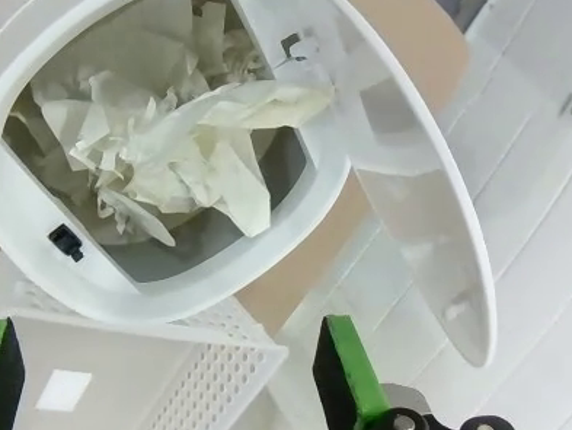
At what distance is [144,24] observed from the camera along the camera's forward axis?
0.652ft

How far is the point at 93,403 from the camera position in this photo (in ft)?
1.344

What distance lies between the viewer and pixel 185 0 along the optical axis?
0.650 ft

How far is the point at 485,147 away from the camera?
142.4 cm

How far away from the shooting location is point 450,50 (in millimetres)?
403

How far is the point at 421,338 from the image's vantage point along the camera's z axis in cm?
140.8

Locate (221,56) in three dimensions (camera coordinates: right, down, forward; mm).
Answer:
(-25, -64, 206)

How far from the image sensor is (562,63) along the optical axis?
1314 millimetres

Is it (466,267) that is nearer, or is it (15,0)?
(466,267)

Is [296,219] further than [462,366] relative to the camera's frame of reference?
No

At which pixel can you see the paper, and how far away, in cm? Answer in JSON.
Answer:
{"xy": [163, 143], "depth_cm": 17.7}

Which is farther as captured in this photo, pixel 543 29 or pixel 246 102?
pixel 543 29

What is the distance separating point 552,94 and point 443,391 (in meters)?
0.855

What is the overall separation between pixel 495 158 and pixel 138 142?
1.384 m

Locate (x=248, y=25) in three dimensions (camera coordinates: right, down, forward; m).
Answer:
(-0.012, -0.064, 0.170)

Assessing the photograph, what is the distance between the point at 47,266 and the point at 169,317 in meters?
0.056

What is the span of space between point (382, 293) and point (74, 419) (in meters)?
1.215

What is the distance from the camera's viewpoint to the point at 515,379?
3.971ft
